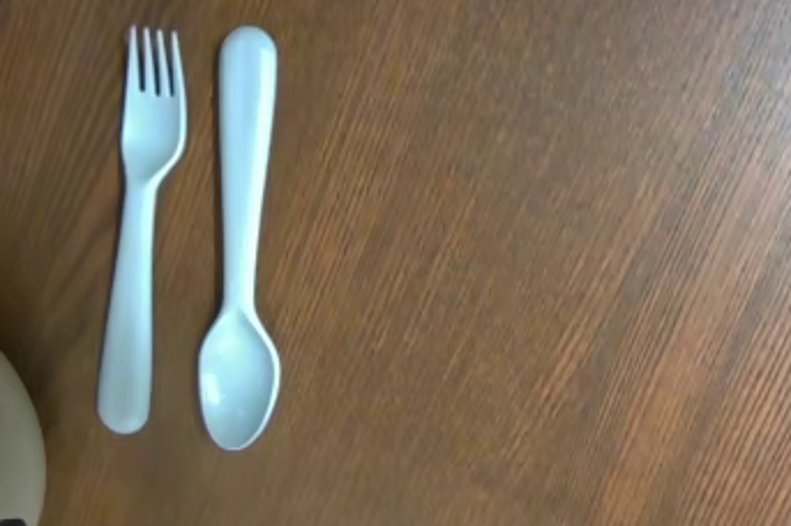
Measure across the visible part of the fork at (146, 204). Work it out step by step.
Physical size: about 16.2 cm
Opposite edges: (126, 433), (162, 31)
Size in pixels = sqrt((162 - 126)^2 + (433 - 31)^2) = 404 px
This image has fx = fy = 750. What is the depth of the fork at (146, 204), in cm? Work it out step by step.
Distance from the camera = focal length * physical size / size in pixels = 750 * 16.2 / 404 = 30.1 cm
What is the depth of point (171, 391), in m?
0.31
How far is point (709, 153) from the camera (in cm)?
26.8
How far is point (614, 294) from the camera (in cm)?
28.0
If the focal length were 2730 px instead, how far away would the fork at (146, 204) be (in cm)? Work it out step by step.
Distance from the camera = focal length * physical size / size in pixels = 2730 * 16.2 / 404 = 109.5 cm
